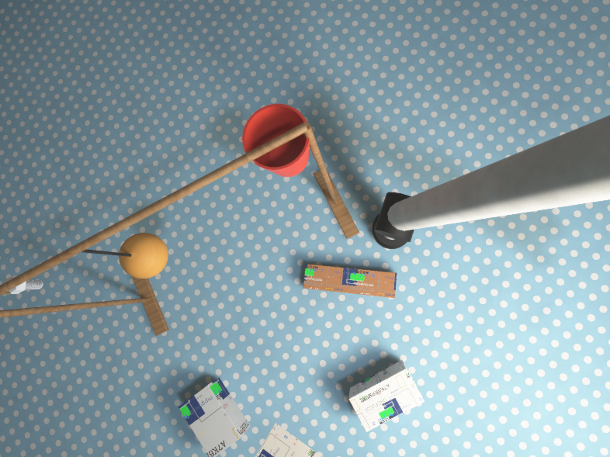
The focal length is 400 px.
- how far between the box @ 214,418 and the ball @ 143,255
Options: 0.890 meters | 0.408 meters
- 0.408 meters
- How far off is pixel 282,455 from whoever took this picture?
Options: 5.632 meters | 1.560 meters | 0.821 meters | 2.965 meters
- 0.821 meters
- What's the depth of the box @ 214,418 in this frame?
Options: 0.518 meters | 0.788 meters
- 0.788 meters
